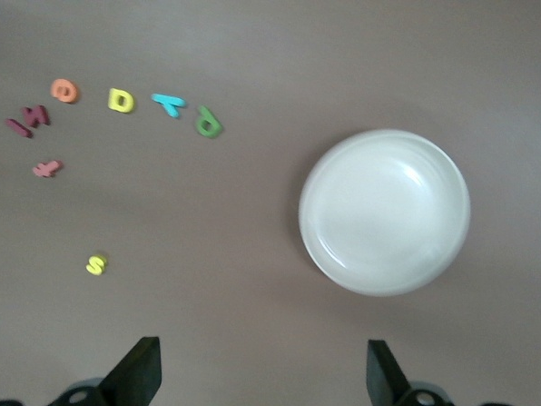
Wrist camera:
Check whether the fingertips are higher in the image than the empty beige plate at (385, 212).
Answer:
no
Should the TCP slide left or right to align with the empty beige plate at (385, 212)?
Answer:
right
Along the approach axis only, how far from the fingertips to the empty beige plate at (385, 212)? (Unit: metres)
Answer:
0.274
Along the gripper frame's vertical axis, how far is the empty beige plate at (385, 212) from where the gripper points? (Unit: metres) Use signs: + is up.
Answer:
0.037
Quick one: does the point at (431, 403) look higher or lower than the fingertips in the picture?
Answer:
lower
